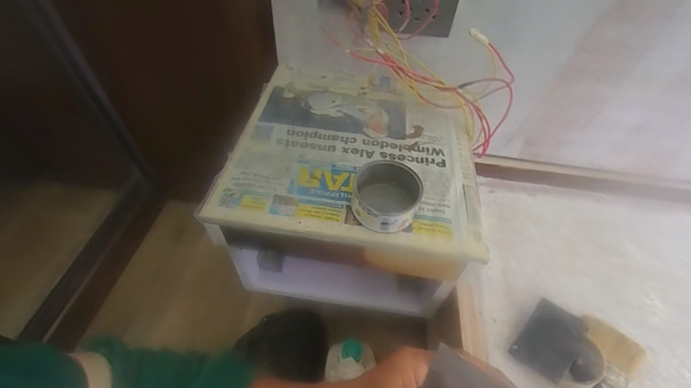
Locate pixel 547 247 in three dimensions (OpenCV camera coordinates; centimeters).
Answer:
(38.9, 10.3, 61.4)

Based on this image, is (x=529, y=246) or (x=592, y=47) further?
(x=529, y=246)

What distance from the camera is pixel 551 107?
0.58m

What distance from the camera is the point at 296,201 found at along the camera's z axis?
0.40m

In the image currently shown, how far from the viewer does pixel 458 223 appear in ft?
1.29

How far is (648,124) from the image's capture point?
585 millimetres

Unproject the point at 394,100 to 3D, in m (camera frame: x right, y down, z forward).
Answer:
(0.083, -0.161, 0.548)

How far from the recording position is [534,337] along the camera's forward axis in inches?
18.85

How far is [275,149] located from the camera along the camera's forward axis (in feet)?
1.47

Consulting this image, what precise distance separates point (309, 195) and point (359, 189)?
64mm

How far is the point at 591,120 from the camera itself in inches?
23.32

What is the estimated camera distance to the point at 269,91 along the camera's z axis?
1.777 ft

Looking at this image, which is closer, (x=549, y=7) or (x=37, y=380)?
(x=37, y=380)

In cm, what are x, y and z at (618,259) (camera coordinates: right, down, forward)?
(50.9, 12.3, 59.5)

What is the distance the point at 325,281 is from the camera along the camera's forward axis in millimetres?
605

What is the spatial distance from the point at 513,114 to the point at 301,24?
426mm

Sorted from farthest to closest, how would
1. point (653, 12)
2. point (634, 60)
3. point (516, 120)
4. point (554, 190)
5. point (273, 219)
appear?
1. point (554, 190)
2. point (516, 120)
3. point (634, 60)
4. point (653, 12)
5. point (273, 219)

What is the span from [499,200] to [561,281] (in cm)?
18.8

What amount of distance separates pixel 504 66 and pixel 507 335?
0.41 meters

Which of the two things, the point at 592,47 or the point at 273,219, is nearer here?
the point at 273,219

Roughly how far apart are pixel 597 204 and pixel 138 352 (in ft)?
2.72

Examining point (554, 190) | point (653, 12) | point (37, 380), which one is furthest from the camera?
point (554, 190)

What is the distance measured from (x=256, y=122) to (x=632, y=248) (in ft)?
2.38
